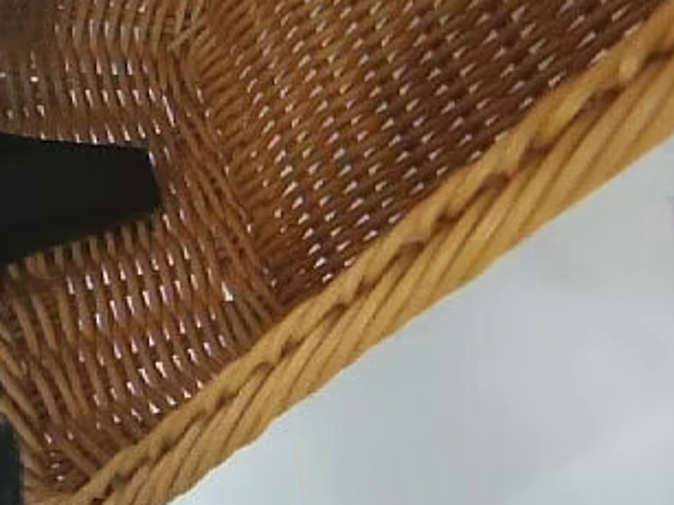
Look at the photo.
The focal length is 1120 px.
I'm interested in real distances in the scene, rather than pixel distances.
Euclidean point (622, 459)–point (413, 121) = 12 cm
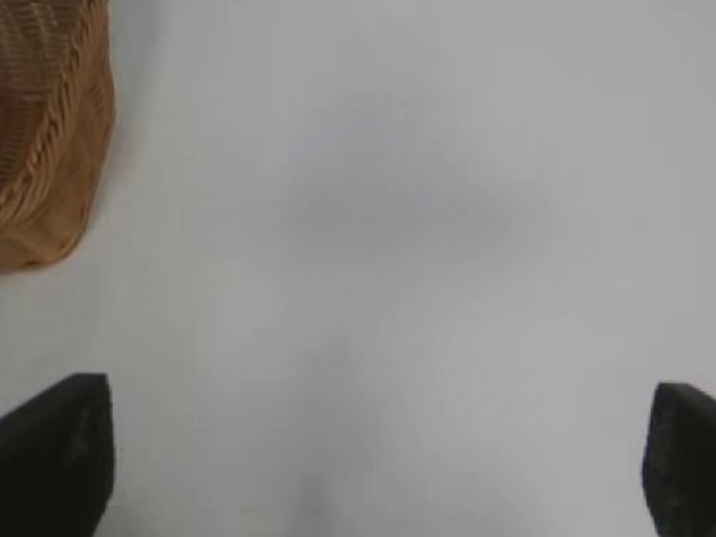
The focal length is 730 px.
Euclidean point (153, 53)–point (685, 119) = 34 cm
